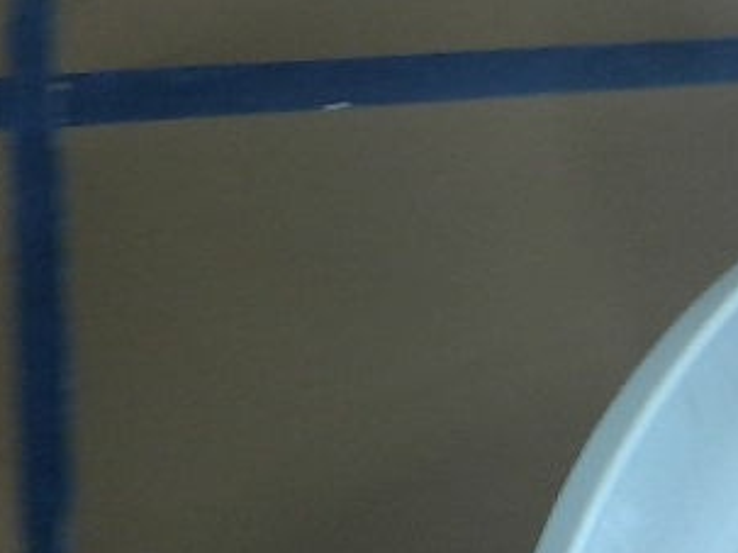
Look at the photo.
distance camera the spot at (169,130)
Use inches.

It's about 8.7 in away.

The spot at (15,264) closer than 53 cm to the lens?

Yes.

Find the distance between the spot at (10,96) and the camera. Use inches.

The depth is 8.4 in.

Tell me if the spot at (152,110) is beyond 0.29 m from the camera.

No.

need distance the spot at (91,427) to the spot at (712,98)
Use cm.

approx 14.8 cm

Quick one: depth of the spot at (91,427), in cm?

Roughly 22.2 cm from the viewpoint.

